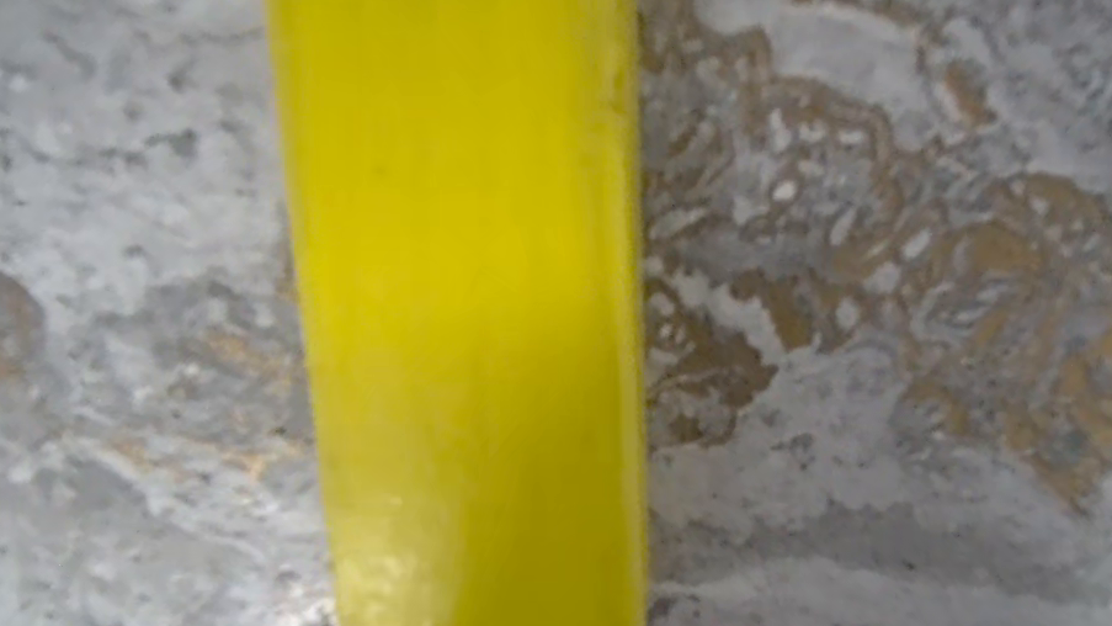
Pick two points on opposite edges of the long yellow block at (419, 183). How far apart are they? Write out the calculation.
Physical size ≈ 2.9 cm
Edges: (289, 187), (635, 177)
Size in the image = sqrt((635 - 289)^2 + (187 - 177)^2) = 346 px
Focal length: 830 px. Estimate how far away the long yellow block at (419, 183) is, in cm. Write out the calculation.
Distance = focal length * physical size / size in the image = 830 * 2.9 / 346 = 7.0 cm
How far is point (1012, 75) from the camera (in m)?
0.080
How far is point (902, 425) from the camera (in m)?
0.088
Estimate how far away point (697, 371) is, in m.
0.087
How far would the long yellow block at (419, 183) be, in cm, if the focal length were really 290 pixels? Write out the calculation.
Distance = focal length * physical size / size in the image = 290 * 2.9 / 346 = 2.4 cm
